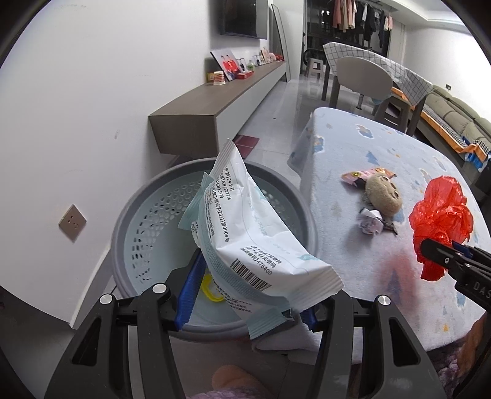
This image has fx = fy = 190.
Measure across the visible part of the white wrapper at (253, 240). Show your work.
True size ≈ 5.0 cm
Edge pixels: (211, 274), (281, 218)
Size in pixels = √((281 - 211)² + (274 - 218)²) = 90 px
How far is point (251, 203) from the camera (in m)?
0.10
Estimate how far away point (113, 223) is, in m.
0.61
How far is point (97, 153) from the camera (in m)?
0.47
